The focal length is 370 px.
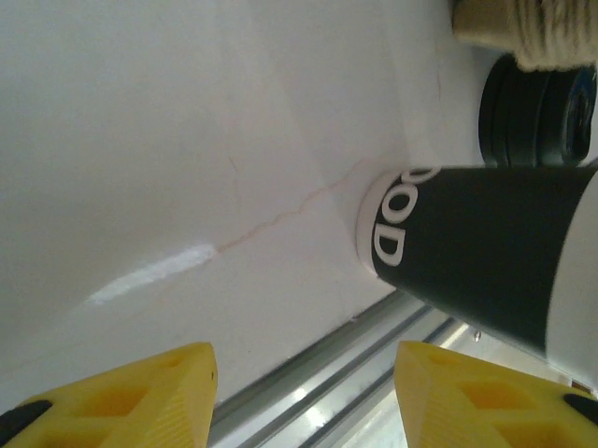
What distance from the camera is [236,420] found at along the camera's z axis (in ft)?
0.529

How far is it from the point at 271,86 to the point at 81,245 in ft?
0.284

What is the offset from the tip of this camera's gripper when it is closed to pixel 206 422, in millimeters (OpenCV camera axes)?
(-24, 12, -7)

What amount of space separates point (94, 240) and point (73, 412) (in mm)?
61

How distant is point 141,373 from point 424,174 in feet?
0.481

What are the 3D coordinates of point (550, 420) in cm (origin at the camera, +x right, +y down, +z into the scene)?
(3.9, 3.1, 5.7)

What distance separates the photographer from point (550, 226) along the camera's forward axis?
12.0cm

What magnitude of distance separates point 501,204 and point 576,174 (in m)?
0.026

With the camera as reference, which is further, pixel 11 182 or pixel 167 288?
pixel 167 288

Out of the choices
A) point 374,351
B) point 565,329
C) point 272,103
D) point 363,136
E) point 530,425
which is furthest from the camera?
point 374,351

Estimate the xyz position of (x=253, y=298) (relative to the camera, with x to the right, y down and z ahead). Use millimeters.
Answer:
(-19, 32, 155)

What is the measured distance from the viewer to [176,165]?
12.2 centimetres

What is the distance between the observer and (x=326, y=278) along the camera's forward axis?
18.3 centimetres

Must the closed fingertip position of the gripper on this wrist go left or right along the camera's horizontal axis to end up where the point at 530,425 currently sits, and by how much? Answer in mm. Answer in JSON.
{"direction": "right", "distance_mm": 35}

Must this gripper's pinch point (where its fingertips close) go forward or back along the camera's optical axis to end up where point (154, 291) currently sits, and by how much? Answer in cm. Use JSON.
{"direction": "forward", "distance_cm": 3.2}

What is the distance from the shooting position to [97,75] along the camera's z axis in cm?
10.3

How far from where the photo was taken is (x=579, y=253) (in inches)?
4.42

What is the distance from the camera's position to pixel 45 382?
0.109 m

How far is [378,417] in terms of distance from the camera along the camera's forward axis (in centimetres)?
24.1

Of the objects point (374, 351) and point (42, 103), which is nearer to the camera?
point (42, 103)

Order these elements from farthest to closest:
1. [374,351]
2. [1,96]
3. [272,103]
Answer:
[374,351]
[272,103]
[1,96]

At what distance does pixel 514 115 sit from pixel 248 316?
21.5cm

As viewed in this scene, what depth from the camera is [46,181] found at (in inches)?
3.91

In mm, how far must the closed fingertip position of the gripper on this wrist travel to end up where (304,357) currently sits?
96

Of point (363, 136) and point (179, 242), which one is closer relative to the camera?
point (179, 242)

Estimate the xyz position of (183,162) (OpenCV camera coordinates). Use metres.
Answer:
(-0.039, -0.020, 0.124)

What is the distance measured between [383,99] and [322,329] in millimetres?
122
